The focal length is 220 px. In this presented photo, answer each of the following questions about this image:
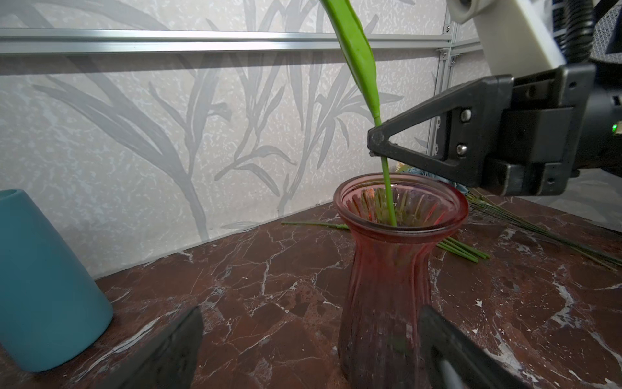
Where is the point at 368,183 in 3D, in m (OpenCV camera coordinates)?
(0.056, -0.009, 0.209)

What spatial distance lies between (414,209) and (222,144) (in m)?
0.447

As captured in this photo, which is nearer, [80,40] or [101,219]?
[80,40]

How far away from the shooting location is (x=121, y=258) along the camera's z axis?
0.486 metres

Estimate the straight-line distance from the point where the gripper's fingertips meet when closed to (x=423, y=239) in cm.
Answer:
8.6

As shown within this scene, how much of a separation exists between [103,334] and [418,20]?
3.208ft

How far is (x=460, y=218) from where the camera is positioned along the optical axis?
0.141 meters

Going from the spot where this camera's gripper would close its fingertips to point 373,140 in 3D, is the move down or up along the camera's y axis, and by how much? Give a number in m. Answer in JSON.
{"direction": "up", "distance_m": 0.088}

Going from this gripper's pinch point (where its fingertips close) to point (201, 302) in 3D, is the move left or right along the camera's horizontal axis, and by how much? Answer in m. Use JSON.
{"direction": "left", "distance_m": 0.183}

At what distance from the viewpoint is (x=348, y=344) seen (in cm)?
22.5

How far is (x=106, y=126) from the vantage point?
406 mm

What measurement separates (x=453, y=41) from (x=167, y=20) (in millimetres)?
774

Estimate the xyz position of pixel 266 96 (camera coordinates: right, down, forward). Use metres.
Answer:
(-0.104, -0.217, 0.522)

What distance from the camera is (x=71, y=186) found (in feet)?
1.344

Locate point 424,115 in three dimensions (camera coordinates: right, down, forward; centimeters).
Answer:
(7.9, -5.0, 14.9)

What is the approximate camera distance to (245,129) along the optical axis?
20.58 inches

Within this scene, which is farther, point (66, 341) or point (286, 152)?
point (286, 152)

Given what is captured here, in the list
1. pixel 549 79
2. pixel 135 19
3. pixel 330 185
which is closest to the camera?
pixel 549 79

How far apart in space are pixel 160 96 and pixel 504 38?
0.518 metres

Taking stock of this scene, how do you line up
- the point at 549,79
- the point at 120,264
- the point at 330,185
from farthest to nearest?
the point at 330,185
the point at 120,264
the point at 549,79

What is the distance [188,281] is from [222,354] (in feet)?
0.564

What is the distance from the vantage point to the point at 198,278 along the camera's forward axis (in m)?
0.418

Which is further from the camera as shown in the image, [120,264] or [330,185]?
[330,185]

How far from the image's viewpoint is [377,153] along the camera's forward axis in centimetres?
16.9

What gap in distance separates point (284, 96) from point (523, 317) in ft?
1.905

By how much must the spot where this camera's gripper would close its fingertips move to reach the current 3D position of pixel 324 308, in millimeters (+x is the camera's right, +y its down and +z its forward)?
(23, 118, 245)

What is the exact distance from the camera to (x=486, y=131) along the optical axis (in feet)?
0.448
